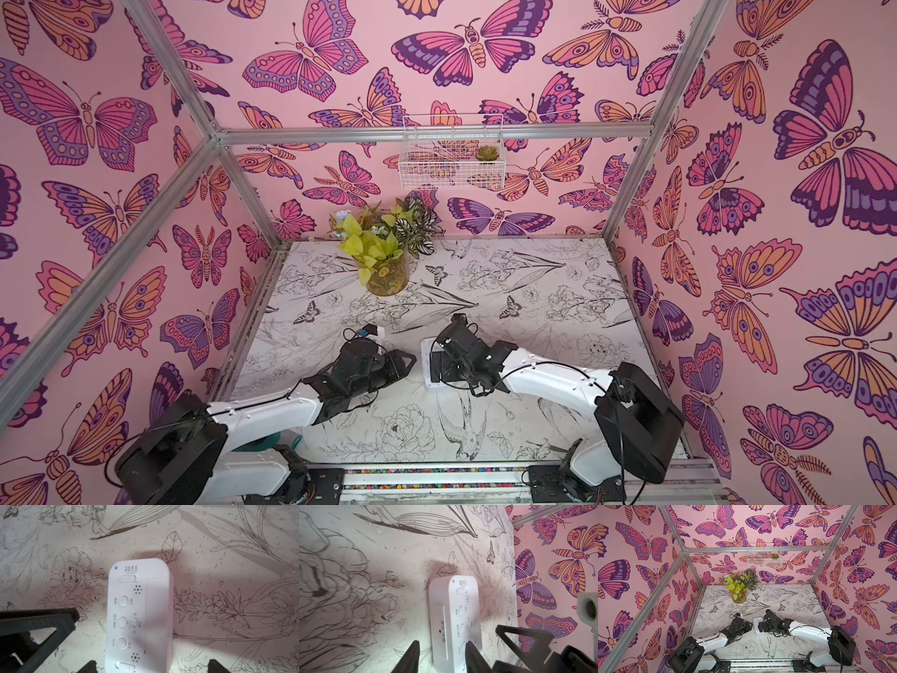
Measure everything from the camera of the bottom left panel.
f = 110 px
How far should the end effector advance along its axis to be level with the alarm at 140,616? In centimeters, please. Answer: Close to 4.6 centimeters.
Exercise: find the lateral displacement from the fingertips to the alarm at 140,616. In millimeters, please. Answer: Should be 14 millimeters to the left.
